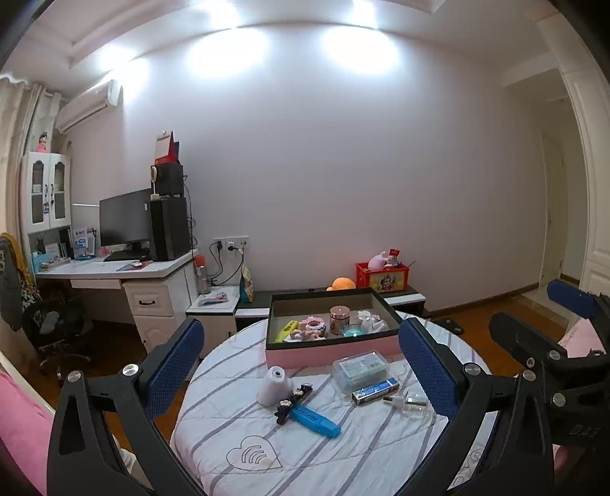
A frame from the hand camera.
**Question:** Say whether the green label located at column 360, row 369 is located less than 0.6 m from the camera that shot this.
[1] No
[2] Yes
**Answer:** [2] Yes

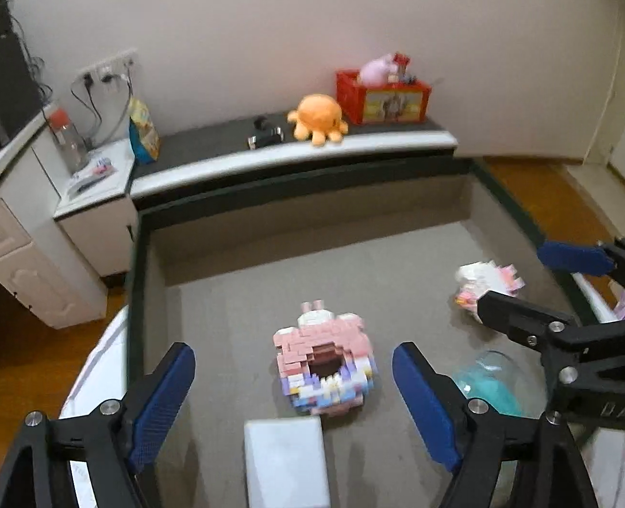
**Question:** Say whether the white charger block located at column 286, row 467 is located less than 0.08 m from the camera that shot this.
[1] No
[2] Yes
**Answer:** [1] No

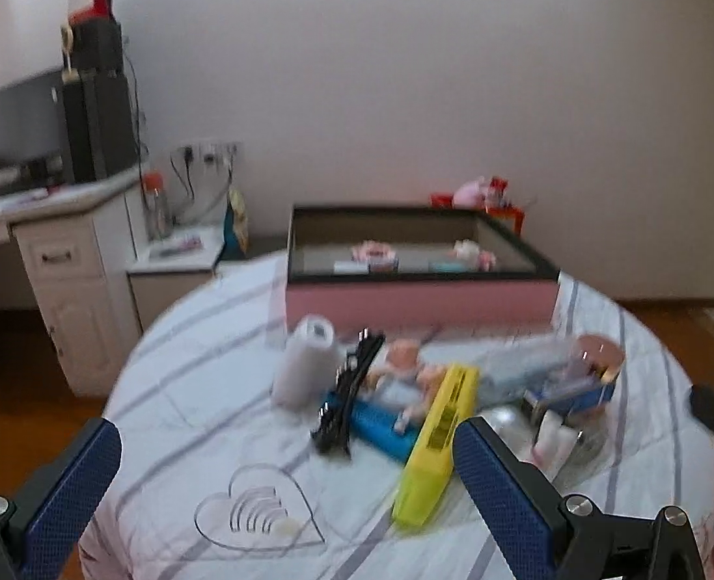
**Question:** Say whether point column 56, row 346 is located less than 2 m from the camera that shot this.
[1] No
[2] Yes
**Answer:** [2] Yes

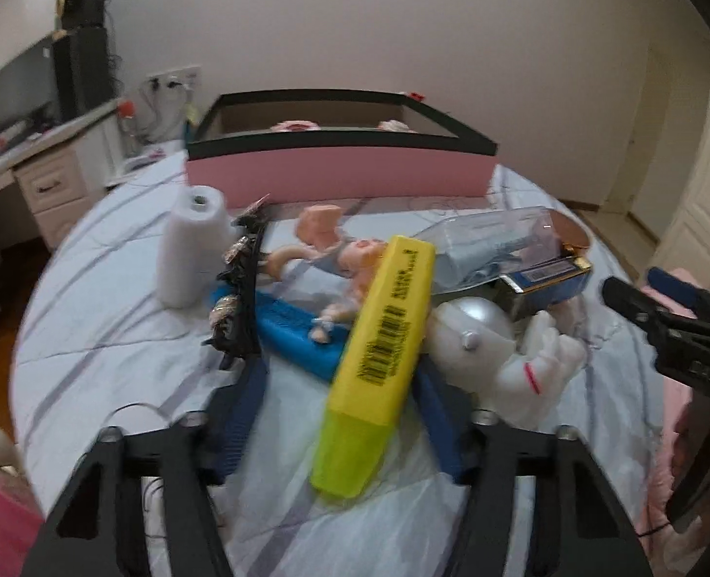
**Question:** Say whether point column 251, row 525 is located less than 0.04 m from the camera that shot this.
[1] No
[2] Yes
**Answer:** [1] No

